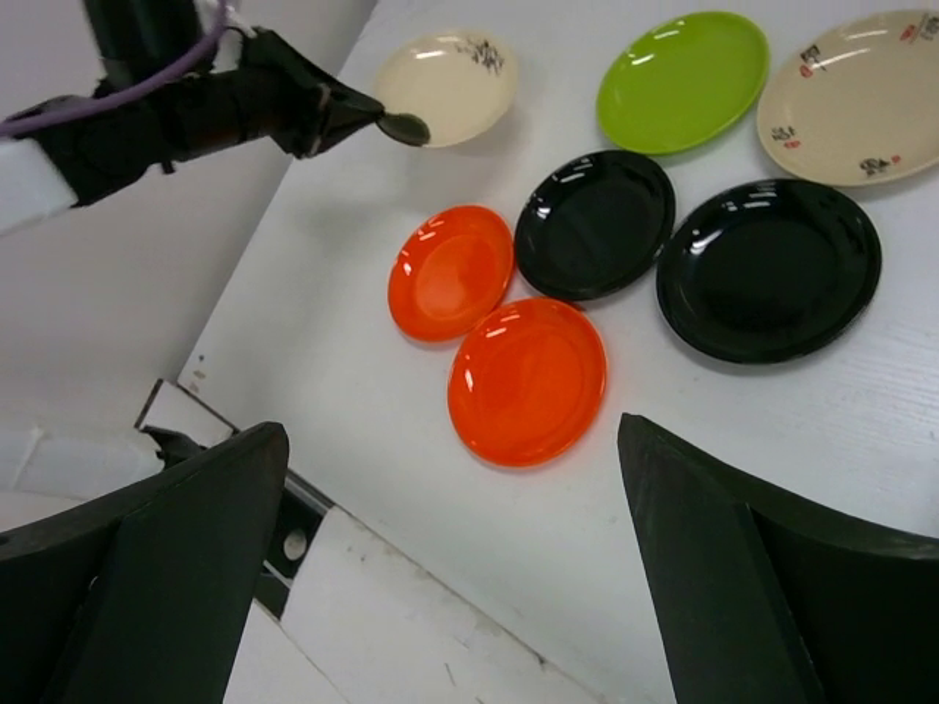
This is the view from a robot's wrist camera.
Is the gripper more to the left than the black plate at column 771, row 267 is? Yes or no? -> yes
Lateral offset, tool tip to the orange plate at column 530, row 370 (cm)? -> right by 5.7 centimeters
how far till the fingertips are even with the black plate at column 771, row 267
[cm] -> approximately 24.3 centimeters
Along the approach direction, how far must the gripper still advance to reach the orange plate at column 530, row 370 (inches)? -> approximately 9.3 inches
